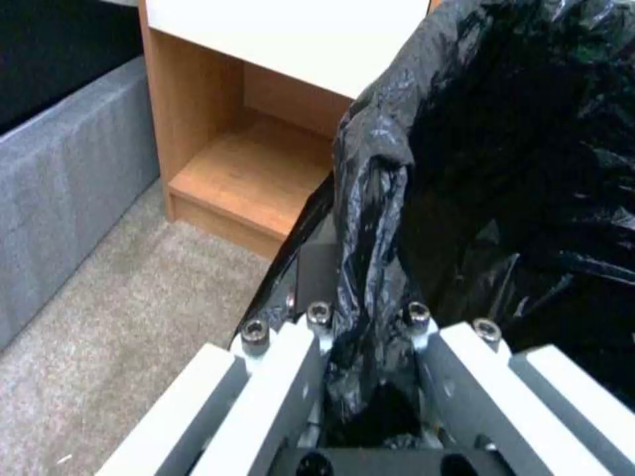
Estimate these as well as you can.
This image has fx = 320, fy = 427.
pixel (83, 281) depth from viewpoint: 52 cm
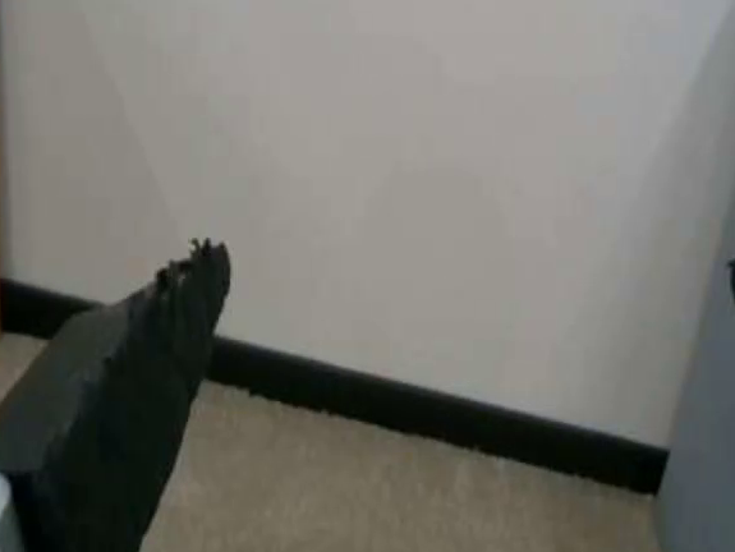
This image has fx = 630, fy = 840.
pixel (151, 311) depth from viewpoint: 10 cm
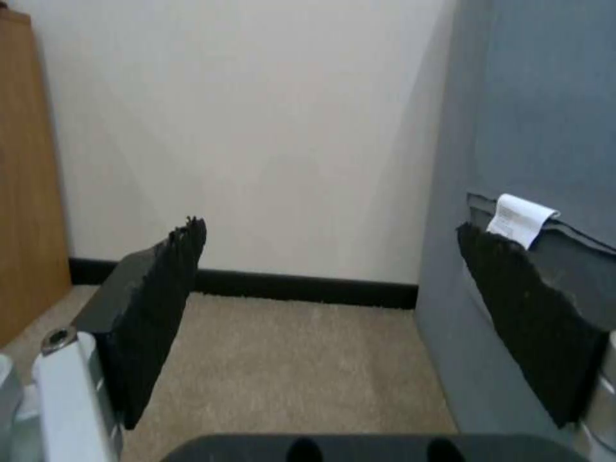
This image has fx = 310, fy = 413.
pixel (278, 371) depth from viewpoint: 58 cm
